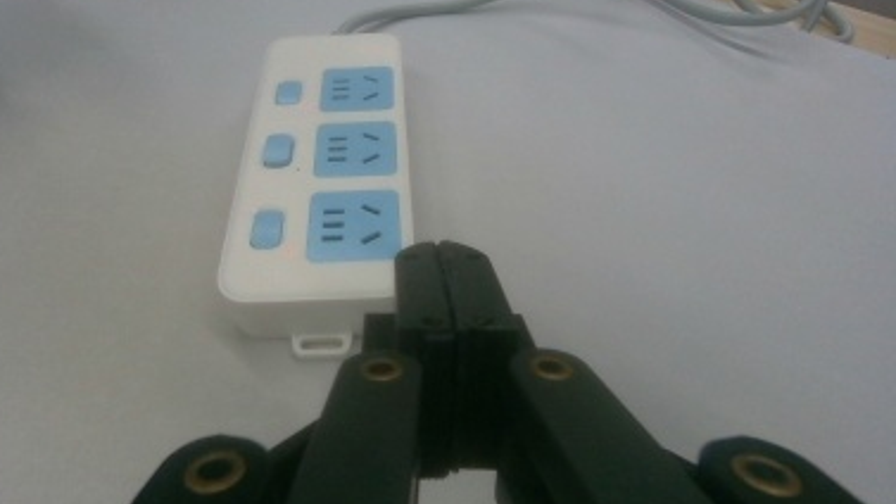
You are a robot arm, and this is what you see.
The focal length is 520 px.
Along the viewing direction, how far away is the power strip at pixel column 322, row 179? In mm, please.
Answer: 210 mm, roughly.
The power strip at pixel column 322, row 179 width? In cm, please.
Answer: The power strip at pixel column 322, row 179: about 7.5 cm.
